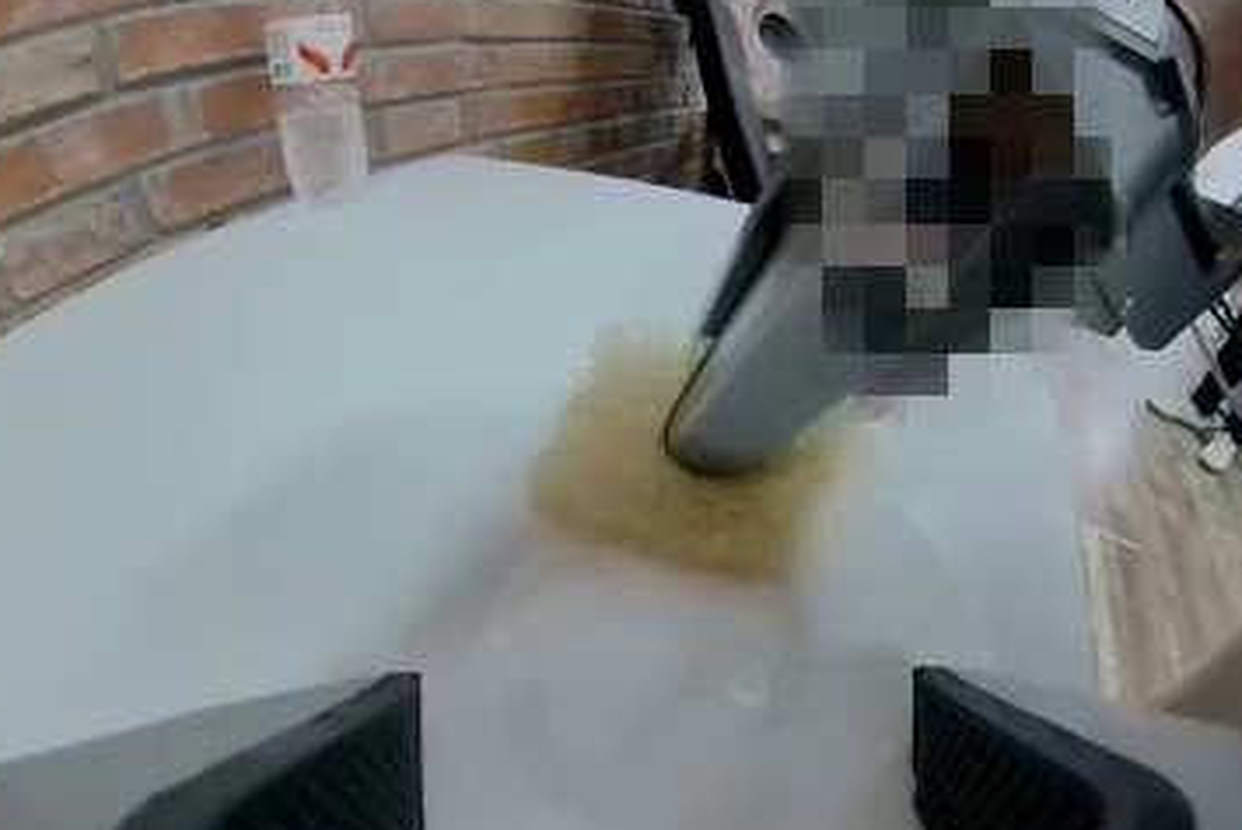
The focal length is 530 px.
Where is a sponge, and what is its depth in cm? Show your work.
Location: (603, 481)
Opposite edges: (569, 407), (816, 525)
Size in the image = sqrt((816 - 569)**2 + (525 - 407)**2) = 274 px
True size ~ 8.0 cm
Depth = focal length * true size / size in the image = 530 * 8.0 / 274 = 15.5 cm
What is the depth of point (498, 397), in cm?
19.9
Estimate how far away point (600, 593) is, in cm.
13.6
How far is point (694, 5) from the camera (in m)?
0.551
